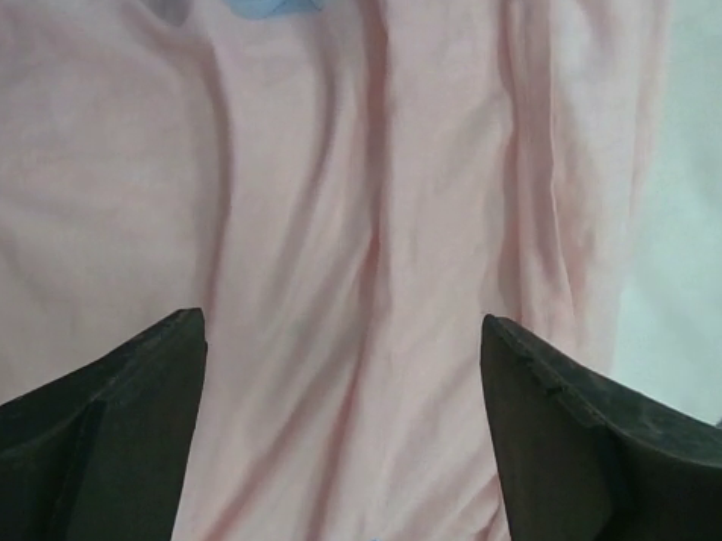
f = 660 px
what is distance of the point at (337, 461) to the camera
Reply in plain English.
I'd say 9.3 in.
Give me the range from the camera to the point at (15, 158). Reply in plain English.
That's 8.6 in.
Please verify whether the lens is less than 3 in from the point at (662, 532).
yes
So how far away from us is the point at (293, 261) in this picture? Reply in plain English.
8.6 in.
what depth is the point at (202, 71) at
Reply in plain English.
I'd estimate 8.5 in.
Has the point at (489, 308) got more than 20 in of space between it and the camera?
no
